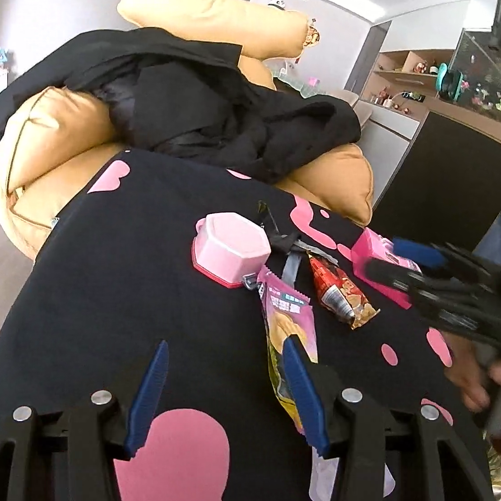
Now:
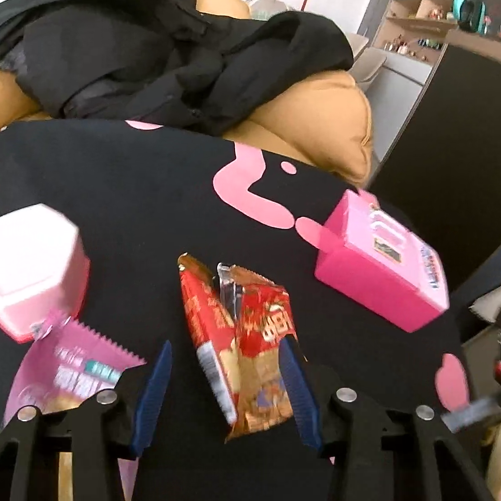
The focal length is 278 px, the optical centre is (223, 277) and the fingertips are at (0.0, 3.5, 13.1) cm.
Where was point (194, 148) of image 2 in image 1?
[273, 196]
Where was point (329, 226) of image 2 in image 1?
[355, 249]
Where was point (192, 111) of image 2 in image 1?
[266, 169]
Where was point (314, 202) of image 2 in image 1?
[343, 235]
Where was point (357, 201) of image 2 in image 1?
[372, 233]
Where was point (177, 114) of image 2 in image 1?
[259, 171]
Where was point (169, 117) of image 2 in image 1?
[255, 172]
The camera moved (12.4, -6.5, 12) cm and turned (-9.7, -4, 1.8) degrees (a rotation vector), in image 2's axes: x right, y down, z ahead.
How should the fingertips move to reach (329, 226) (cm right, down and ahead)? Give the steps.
Match in image 1: (355, 249)
Lens distortion: too large to triangulate
Estimated depth ≈ 21.5 cm
Right of the camera ≈ 8.7 cm
Down from the camera ≈ -4.2 cm
Offset = (right, down, depth) - fingertips = (8.7, -4.2, 21.5) - (0.0, 3.5, 13.1) = (8.7, -7.7, 8.4) cm
Between the fingers? no
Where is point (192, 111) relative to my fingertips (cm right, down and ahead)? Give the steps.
Match in image 1: (266, 169)
Lens distortion: too large to triangulate
Estimated depth ≈ 25.6 cm
Right of the camera ≈ -3.4 cm
Down from the camera ≈ -17.7 cm
Offset = (right, down, depth) - fingertips = (-3.4, -17.7, 25.6) - (0.0, 3.5, 13.1) = (-3.4, -21.2, 12.5) cm
Between the fingers? no
